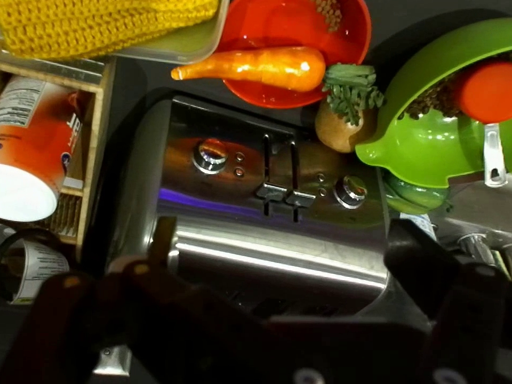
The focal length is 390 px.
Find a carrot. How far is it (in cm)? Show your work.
Pixel: (278, 66)
Edge pixels: (173, 69), (325, 69)
Apparent span = 325 - 173 = 152 px
Actual span ≈ 14.1 cm
Depth = focal length * actual span / apparent span = 390 * 14.1 / 152 = 36.2 cm
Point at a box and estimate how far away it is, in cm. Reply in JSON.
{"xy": [94, 149], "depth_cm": 41.2}
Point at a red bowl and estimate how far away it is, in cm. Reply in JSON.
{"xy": [264, 98], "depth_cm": 39.9}
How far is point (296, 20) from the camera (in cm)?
38.4
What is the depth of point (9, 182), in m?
0.318
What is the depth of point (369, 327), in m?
0.094
